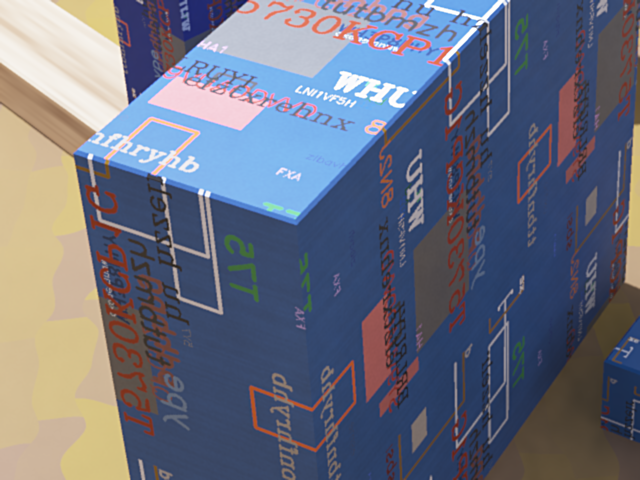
Along the viewing direction, how far away is the surface at [632, 330], in m? About 0.552 meters.
What's the depth to the surface at [561, 243], in m? About 0.547 meters.
How far is the surface at [367, 259] away from the surface at [561, 243], in m? About 0.132 meters.
Could you estimate how far the surface at [573, 135] is from the camera, in m? About 0.530 meters.
I'd like to know which is nearer the camera: the surface at [473, 464] or the surface at [367, 259]. The surface at [367, 259].
Is the surface at [165, 101] located more distant from the camera compared to the surface at [593, 98]? No.
How far is the surface at [573, 135] to the surface at [165, 101], in m? About 0.146 meters.
